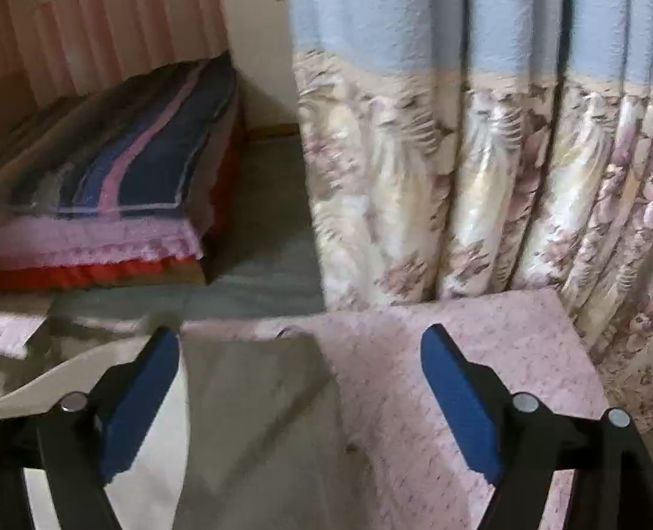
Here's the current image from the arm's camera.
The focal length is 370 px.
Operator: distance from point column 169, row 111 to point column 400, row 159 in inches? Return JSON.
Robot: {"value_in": 65.3}
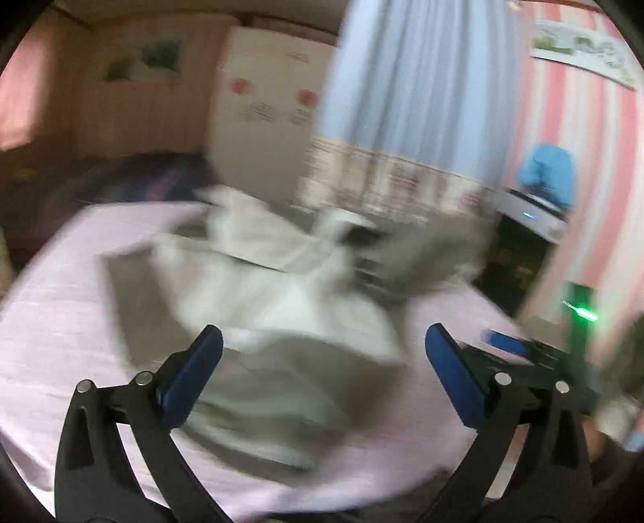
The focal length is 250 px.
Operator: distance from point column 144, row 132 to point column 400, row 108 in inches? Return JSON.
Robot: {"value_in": 127.8}
